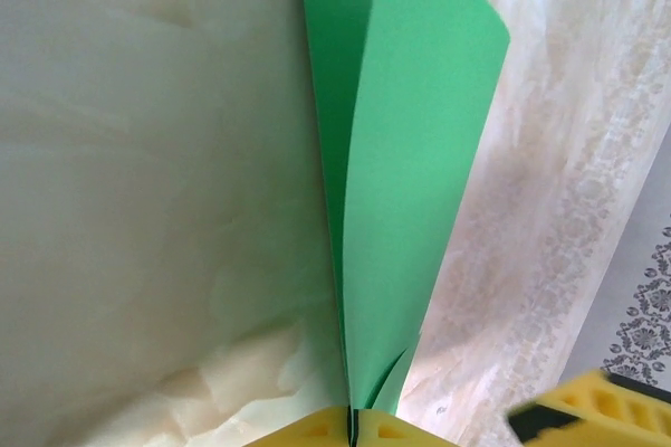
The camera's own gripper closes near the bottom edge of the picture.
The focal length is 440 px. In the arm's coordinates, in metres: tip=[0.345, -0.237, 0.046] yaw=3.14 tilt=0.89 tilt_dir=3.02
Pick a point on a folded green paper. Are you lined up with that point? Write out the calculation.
Folded green paper: pixel (408, 169)
Going straight down, the gripper lands at: (257, 366)
Error right in the image ≈ 0.055 m
Error up in the image ≈ 0.039 m
Image right, in the arm's axes = (cos(yaw), sin(yaw)) = (cos(3.14), sin(3.14)) = (-1.000, 0.002)
Image up, in the arm's axes = (-sin(yaw), cos(yaw)) = (-0.002, -1.000)
Move = error right × image right + error up × image up = 0.055 × (-1.000, 0.002) + 0.039 × (-0.002, -1.000) = (-0.055, -0.039) m
Goal = tip + move = (0.345, -0.237) + (-0.055, -0.039) = (0.290, -0.276) m
Distance to move = √((-0.055)² + (-0.039)²) = 0.067 m
Lined up (within 0.02 m)? 0.067 ≥ 0.02, so no
